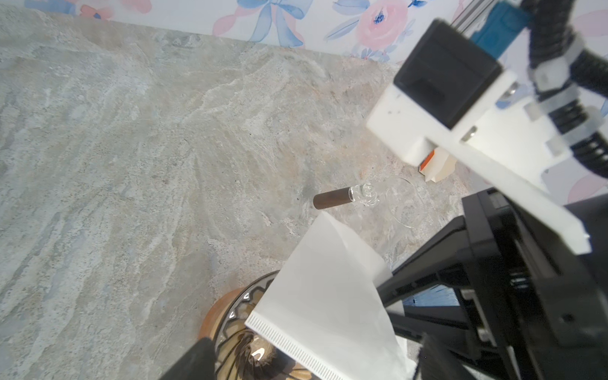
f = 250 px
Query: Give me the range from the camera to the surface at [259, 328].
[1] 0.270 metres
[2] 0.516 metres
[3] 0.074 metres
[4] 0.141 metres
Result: 4
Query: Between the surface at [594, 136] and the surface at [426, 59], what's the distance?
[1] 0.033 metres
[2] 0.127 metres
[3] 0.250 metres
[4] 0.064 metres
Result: 4
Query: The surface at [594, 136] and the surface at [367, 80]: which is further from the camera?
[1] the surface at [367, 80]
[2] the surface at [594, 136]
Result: 1
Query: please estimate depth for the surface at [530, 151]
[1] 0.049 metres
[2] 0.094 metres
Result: 2
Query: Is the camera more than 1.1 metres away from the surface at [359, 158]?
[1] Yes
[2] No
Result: 2
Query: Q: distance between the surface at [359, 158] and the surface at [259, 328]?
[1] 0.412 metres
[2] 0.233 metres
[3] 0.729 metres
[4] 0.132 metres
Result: 1
